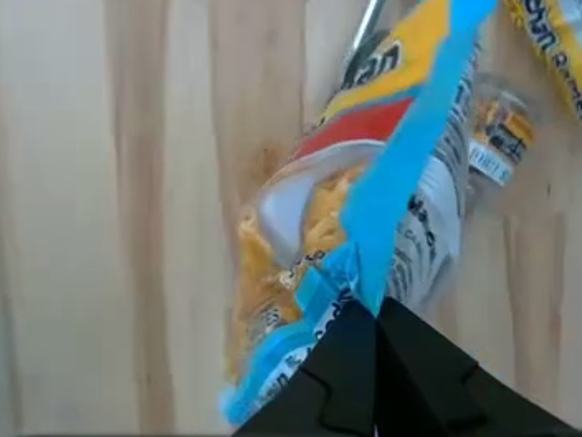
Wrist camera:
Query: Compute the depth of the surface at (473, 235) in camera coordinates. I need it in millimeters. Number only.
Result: 265
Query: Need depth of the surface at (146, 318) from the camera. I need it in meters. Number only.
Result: 0.26
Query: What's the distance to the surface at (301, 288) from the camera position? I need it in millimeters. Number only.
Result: 107
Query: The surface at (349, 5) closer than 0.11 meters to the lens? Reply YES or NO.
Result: NO
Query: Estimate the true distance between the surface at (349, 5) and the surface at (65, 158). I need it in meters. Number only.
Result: 0.14
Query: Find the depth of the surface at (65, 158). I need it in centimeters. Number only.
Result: 24
